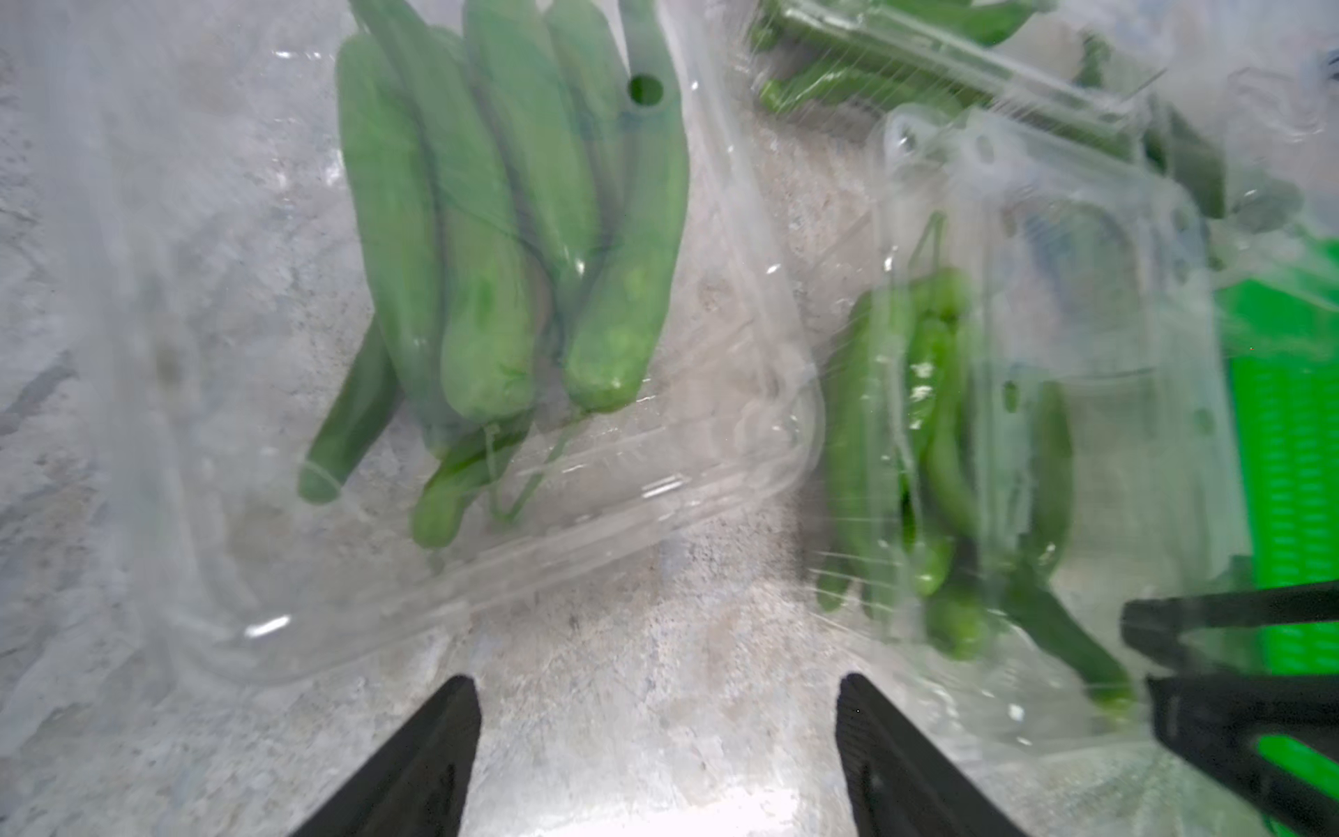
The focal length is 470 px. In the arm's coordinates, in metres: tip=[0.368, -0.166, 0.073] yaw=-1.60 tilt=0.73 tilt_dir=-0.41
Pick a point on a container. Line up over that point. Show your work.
Container: pixel (202, 207)
Going straight down, the gripper lands at: (603, 634)
Offset right in the picture: about -0.116 m
Offset up in the picture: about 0.114 m
Picture right, in the arm's axes = (cos(yaw), sin(yaw)) = (cos(-1.60), sin(-1.60)) = (-0.029, -1.000)
Picture up, in the arm's axes = (-sin(yaw), cos(yaw)) = (1.000, -0.029)
Move = offset right * picture right + offset up * picture up = -0.116 * (-0.029, -1.000) + 0.114 * (1.000, -0.029) = (0.117, 0.113) m
Goal = tip + move = (0.368, -0.166) + (0.117, 0.113) = (0.485, -0.053) m
Length of the move = sqrt(0.117^2 + 0.113^2) = 0.163 m
Lined up to begin with (within 0.02 m)? 0.163 >= 0.02, so no
